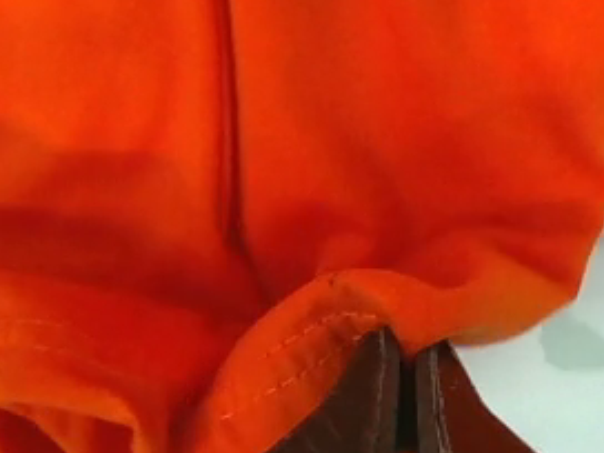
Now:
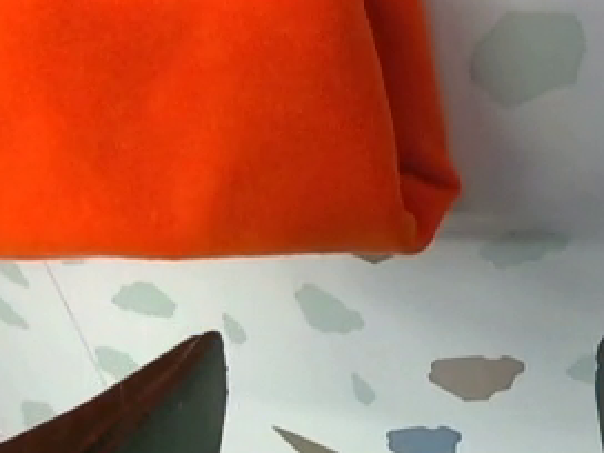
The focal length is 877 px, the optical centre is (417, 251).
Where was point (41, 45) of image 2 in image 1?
out of view
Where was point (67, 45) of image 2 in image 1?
out of view
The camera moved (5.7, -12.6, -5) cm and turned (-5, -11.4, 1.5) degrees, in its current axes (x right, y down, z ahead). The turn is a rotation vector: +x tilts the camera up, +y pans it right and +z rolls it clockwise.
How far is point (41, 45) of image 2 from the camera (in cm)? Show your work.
In image 1: out of view, so can't triangulate
Estimated depth: about 13.0 cm
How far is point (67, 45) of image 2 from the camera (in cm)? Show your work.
In image 1: out of view, so can't triangulate
Estimated depth: about 12.9 cm
